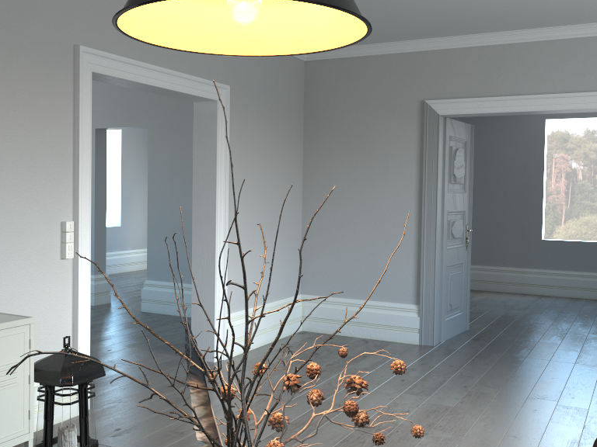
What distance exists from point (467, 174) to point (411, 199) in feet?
2.94

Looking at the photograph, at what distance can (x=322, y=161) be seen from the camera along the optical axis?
21.9 feet

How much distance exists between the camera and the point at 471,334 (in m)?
6.77

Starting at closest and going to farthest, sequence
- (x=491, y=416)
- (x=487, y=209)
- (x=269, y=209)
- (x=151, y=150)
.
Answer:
1. (x=491, y=416)
2. (x=269, y=209)
3. (x=151, y=150)
4. (x=487, y=209)

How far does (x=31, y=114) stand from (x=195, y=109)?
186 cm

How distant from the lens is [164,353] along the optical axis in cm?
572

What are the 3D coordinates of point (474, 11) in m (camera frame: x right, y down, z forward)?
(1.32, -1.59, 5.19)

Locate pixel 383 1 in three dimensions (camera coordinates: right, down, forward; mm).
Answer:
(611, -1595, 4960)

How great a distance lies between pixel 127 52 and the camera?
4.43m

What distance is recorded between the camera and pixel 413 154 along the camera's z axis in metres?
6.27

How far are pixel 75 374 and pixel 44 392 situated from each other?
0.69 feet

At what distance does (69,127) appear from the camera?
4.00m

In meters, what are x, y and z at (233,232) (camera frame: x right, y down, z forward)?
(-0.54, 0.07, 5.67)

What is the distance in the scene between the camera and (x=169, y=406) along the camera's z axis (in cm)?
431

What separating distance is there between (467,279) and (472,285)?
10.5ft

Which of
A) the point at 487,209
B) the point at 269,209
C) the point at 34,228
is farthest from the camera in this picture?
the point at 487,209

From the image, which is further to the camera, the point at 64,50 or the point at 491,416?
the point at 491,416

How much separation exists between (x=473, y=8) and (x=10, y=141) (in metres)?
3.40

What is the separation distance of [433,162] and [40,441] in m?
4.05

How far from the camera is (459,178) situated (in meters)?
6.62

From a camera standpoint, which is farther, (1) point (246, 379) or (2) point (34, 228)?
(1) point (246, 379)

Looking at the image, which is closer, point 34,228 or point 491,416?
point 34,228

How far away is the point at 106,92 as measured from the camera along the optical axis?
7870 mm
